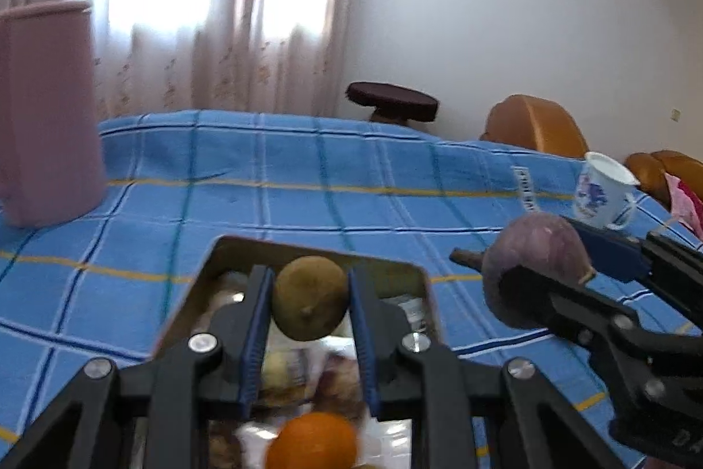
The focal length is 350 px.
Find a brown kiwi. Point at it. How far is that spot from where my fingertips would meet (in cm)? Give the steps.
Where the fingertips would meet: pixel (309, 279), depth ≈ 13.1 cm
Brown kiwi: pixel (310, 305), depth ≈ 10.4 cm
Forward = object depth − fingertip depth = 10.4 − 13.1 = -2.7 cm
Right of the fingertips ≈ 0.0 cm
Down from the fingertips ≈ 0.1 cm
Total distance = √(forward² + right² + down²) = √((-2.7)² + 0.0² + 0.1²) = 2.7 cm
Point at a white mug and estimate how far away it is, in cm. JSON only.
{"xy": [602, 198], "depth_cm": 39.0}
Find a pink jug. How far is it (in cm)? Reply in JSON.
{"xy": [27, 111], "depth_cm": 23.6}
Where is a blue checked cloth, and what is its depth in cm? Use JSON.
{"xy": [320, 169], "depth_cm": 42.6}
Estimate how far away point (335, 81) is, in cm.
247.9
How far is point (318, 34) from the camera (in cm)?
210.2
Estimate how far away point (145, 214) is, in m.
0.325
